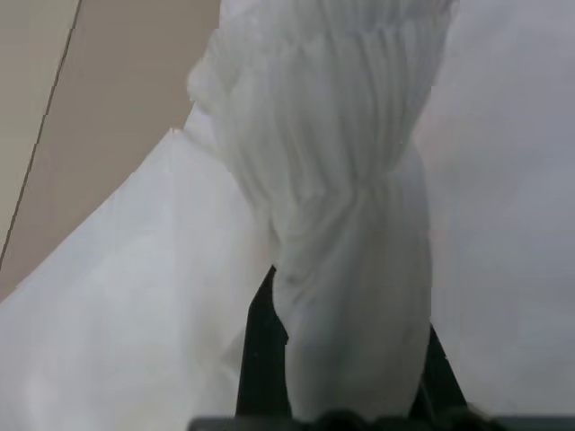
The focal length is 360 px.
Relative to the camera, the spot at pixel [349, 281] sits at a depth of 7.8 centimetres.
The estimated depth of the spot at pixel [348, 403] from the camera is 6.8 centimetres.
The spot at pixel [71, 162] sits 21.4 centimetres from the camera.
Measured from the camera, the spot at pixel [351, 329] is 7.3 centimetres away.
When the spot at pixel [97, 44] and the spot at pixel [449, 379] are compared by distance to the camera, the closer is the spot at pixel [449, 379].
